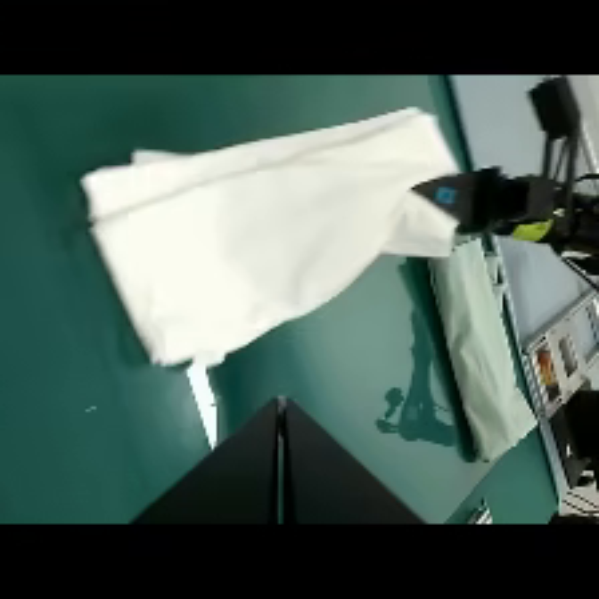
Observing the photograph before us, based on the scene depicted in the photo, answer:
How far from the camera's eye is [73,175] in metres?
0.558

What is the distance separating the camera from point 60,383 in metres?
0.515

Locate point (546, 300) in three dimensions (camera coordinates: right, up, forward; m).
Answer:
(0.550, 0.019, 1.319)

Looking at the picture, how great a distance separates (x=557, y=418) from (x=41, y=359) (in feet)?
3.410

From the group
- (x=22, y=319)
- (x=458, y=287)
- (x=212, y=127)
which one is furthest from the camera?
(x=458, y=287)

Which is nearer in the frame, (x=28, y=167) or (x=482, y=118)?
(x=28, y=167)

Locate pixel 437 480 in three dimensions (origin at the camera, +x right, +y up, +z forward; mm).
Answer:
(219, -237, 891)

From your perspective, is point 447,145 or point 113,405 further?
point 447,145

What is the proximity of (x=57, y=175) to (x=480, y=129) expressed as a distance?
915 millimetres

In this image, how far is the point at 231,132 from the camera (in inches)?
28.04

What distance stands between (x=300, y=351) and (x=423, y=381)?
0.861ft

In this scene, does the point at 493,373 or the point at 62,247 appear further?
the point at 493,373

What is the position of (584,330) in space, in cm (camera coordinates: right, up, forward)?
(68.1, -4.6, 143.3)

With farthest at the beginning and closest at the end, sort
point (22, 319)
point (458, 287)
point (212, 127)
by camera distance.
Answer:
1. point (458, 287)
2. point (212, 127)
3. point (22, 319)

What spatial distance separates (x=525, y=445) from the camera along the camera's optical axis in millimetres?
1120

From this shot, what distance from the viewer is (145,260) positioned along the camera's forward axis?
0.533m

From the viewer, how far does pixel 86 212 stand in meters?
0.560

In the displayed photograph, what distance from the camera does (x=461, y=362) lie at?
37.89 inches

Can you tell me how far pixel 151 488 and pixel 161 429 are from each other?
0.052 m

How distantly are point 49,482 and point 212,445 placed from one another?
16.7cm

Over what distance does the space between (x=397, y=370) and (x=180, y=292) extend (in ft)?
1.356

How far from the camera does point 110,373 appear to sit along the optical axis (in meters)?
0.551

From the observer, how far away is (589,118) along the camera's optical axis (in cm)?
176.6
